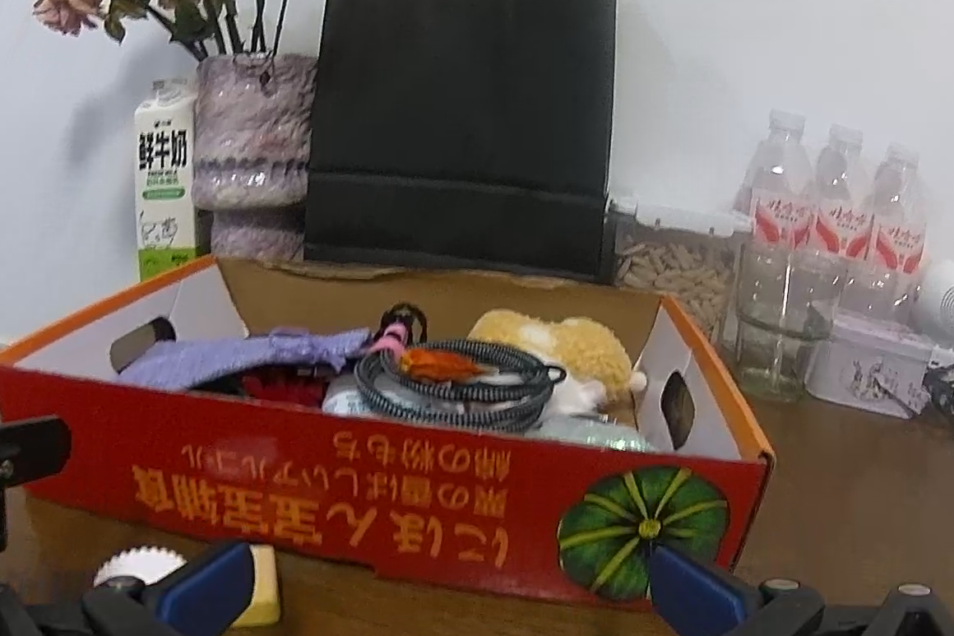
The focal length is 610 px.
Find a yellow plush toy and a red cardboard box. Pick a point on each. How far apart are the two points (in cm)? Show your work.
Yellow plush toy: pixel (587, 350), depth ≈ 35.1 cm
Red cardboard box: pixel (496, 512), depth ≈ 20.8 cm
Gap across the image ≈ 9.3 cm
Depth gap = 35.1 - 20.8 = 14.3 cm
Distance = √(gap across the image² + depth gap²) = √(9.3² + 14.3²) = 17.1 cm
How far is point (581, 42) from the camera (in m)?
0.40
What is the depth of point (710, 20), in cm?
45.9
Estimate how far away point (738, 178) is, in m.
0.51
